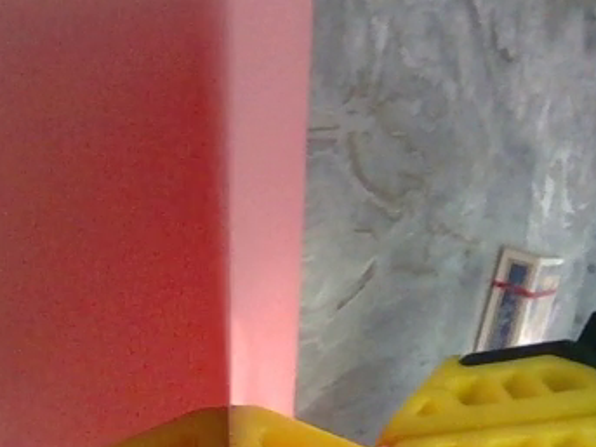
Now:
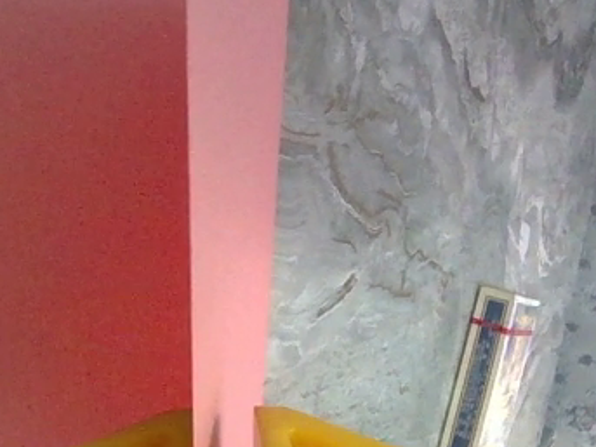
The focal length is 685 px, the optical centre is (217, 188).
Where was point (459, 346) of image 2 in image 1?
[480, 311]
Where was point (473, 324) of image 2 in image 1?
[495, 287]
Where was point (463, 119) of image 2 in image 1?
[489, 84]
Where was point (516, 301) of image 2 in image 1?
[541, 264]
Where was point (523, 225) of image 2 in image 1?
[548, 180]
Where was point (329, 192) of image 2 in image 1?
[349, 184]
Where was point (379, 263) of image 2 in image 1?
[401, 245]
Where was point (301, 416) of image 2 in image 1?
on the gripper
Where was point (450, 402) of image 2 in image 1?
hidden
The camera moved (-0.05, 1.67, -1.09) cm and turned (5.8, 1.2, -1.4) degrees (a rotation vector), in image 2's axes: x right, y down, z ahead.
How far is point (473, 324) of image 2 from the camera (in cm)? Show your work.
In image 1: (495, 287)
Lens distortion: small
Corrected for the turn = (495, 287) rotated by (-5.8, -1.2, 1.4) degrees = (481, 365)
Disparity in y = 365 - 324 = 41 px
Pixels from centre = 365 - 188 = 177 px
Depth = (focal length * move down - pixels from centre * move ahead) / disparity = (685 * 1.67 - 177 * (-1.09)) / 41 = (1143.95 - (-192.93)) / 41 = 1336.88 / 41 = 32.6 cm
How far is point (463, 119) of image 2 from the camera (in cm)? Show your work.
In image 1: (489, 84)
Lens distortion: small
Corrected for the turn = (489, 84) rotated by (-5.8, -1.2, 1.4) degrees = (472, 161)
Disparity in y = 161 - 119 = 42 px
Pixels from centre = 161 - 188 = -27 px
Depth = (focal length * move down - pixels from centre * move ahead) / disparity = (685 * 1.67 - (-27) * (-1.09)) / 42 = (1143.95 - 29.43) / 42 = 1114.52 / 42 = 26.5 cm
